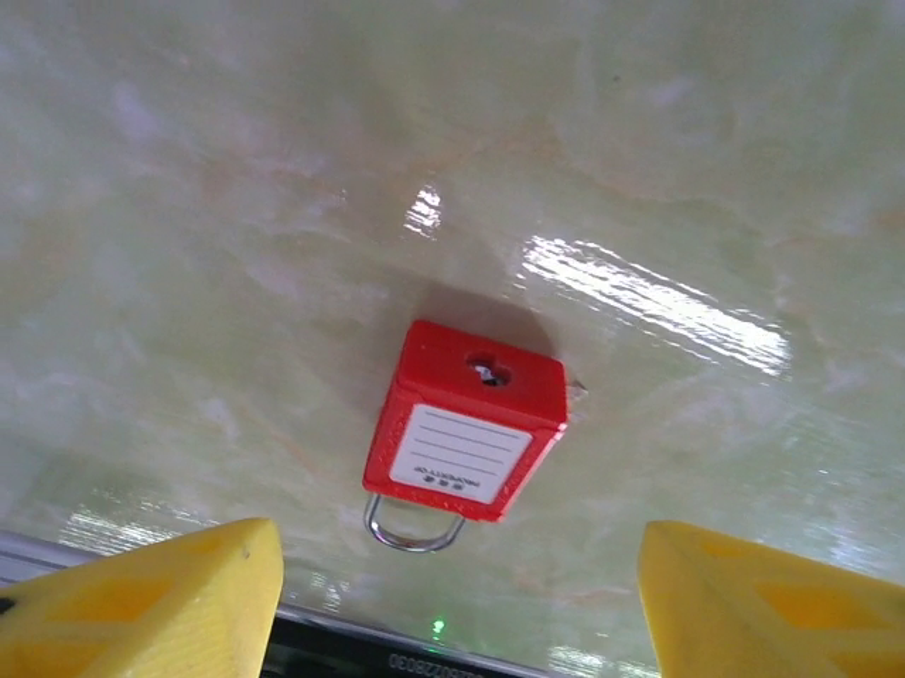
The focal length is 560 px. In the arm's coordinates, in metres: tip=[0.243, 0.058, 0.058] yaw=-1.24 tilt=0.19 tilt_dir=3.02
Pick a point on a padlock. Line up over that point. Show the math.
Padlock: pixel (475, 408)
Where the gripper would land: (472, 386)
Error right in the image ≈ 0.001 m
Error up in the image ≈ -0.004 m
Image right, in the arm's axes = (cos(yaw), sin(yaw)) = (cos(-1.24), sin(-1.24)) = (0.325, -0.946)
Image up, in the arm's axes = (-sin(yaw), cos(yaw)) = (0.946, 0.325)
Move = error right · image right + error up · image up = 0.001 · (0.325, -0.946) + (-0.004) · (0.946, 0.325) = (-0.003, -0.002) m
New position = tip + move = (0.243, 0.058) + (-0.003, -0.002) = (0.240, 0.056) m
Distance to move = √((-0.003)² + (-0.002)²) = 0.004 m
Lined up to begin with (within 0.02 m)? 0.004 < 0.02, so yes
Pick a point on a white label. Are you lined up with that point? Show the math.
White label: pixel (460, 455)
Where the gripper would land: (472, 386)
Error right in the image ≈ -0.003 m
Error up in the image ≈ -0.020 m
Image right, in the arm's axes = (cos(yaw), sin(yaw)) = (cos(-1.24), sin(-1.24)) = (0.325, -0.946)
Image up, in the arm's axes = (-sin(yaw), cos(yaw)) = (0.946, 0.325)
Move = error right · image right + error up · image up = -0.003 · (0.325, -0.946) + (-0.020) · (0.946, 0.325) = (-0.020, -0.004) m
New position = tip + move = (0.243, 0.058) + (-0.020, -0.004) = (0.223, 0.054) m
Distance to move = √((-0.020)² + (-0.004)²) = 0.02040 m
Lined up (within 0.02 m)? 0.02040 ≥ 0.02, so no
